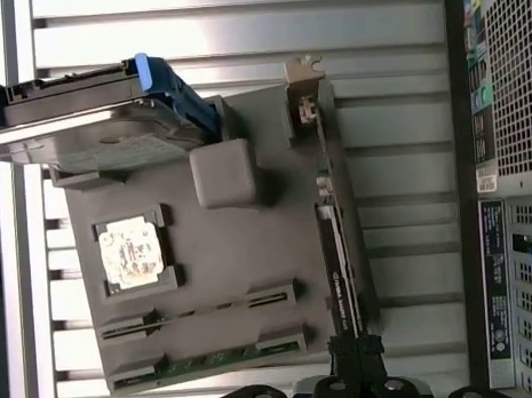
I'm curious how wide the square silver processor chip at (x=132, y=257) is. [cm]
4.5 cm
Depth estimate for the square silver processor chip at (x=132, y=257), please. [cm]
33.0 cm
